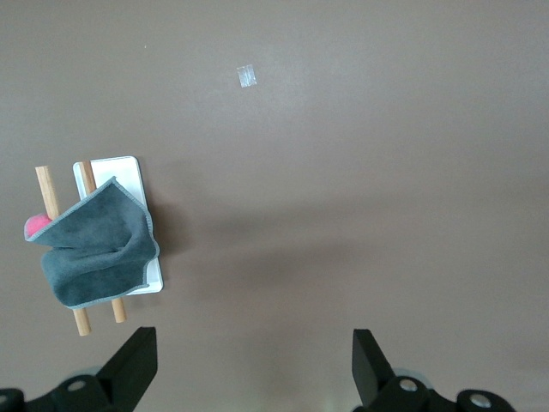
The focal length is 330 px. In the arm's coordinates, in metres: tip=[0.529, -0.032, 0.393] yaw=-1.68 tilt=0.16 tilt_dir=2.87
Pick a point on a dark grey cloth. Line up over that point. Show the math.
Dark grey cloth: at (101, 240)
Where the gripper would land: (276, 190)
Error right in the picture ≈ -0.228 m
Error up in the picture ≈ -0.040 m
Picture right, in the arm's axes = (cos(yaw), sin(yaw)) = (cos(-1.68), sin(-1.68)) = (-0.109, -0.994)
Picture up, in the arm's axes = (-sin(yaw), cos(yaw)) = (0.994, -0.109)
Move = error right × picture right + error up × picture up = -0.228 × (-0.109, -0.994) + (-0.040) × (0.994, -0.109) = (-0.015, 0.231) m
New position = tip + move = (0.529, -0.032) + (-0.015, 0.231) = (0.514, 0.199) m
Distance to move = √((-0.015)² + 0.231²) = 0.231 m
Lined up already (within 0.02 m)? 0.231 ≥ 0.02, so no
